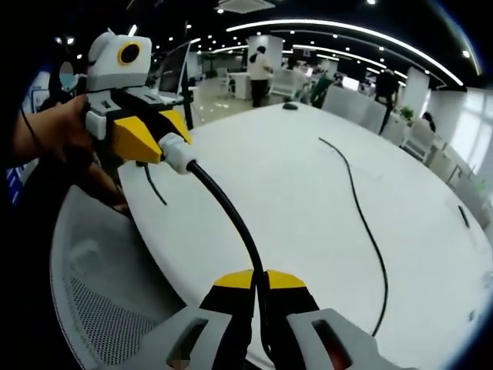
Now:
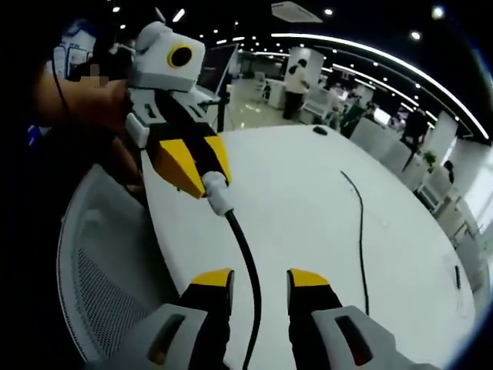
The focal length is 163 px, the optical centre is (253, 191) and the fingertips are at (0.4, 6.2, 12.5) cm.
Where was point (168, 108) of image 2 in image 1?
[123, 99]
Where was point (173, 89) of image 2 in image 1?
[128, 86]
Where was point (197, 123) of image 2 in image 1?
[151, 104]
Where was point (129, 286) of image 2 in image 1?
[131, 304]
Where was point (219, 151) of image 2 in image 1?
[176, 121]
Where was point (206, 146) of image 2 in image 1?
[160, 117]
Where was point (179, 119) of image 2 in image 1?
[134, 104]
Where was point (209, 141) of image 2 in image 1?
[164, 113]
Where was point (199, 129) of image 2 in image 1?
[153, 108]
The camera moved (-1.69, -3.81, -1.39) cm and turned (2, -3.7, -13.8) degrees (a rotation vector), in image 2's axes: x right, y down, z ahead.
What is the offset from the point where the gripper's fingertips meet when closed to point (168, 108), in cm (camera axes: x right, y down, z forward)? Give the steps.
Match in image 1: (123, 99)
Lens distortion: too large to triangulate
Depth by eye ~ 13.7 cm
Right of the camera ~ -8.9 cm
Down from the camera ~ -8.7 cm
Offset = (right, down, depth) - fingertips = (-8.9, -8.7, 13.7) - (0.4, 6.2, 12.5) = (-9.3, -14.9, 1.2) cm
Would the fingertips close on that exact spot? no
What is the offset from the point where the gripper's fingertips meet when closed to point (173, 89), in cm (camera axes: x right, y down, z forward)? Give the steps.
Match in image 1: (128, 86)
Lens distortion: too large to triangulate
Depth by eye ~ 14.5 cm
Right of the camera ~ -9.3 cm
Down from the camera ~ -11.8 cm
Offset = (right, down, depth) - fingertips = (-9.3, -11.8, 14.5) - (0.4, 6.2, 12.5) = (-9.7, -18.0, 2.0) cm
Would the fingertips close on that exact spot? no
